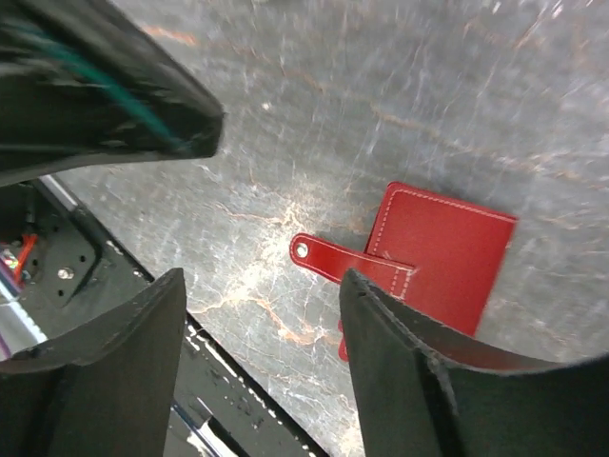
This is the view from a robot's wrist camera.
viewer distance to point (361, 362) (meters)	0.120
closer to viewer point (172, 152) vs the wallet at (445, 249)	point (172, 152)
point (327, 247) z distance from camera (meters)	0.255
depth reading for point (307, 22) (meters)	0.283
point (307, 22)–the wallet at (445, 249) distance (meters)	0.178
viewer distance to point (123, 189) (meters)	0.330
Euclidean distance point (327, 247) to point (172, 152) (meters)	0.177
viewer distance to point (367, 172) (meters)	0.274
